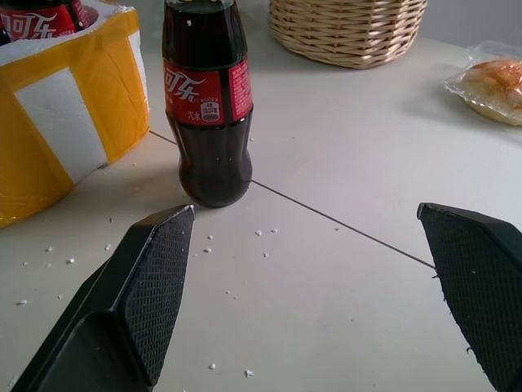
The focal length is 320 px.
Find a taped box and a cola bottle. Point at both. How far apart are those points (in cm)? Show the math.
Taped box: at (75, 106), depth ≈ 21.9 cm
Cola bottle: at (209, 105), depth ≈ 18.7 cm
Gap across the image ≈ 9.7 cm
Depth gap = 21.9 - 18.7 = 3.2 cm
Total distance = √(gap across the image² + depth gap²) = √(9.7² + 3.2²) = 10.2 cm
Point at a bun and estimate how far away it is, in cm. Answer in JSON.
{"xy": [492, 83], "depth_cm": 32.3}
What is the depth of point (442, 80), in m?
0.395
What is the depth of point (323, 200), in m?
0.255
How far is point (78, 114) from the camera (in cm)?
22.4
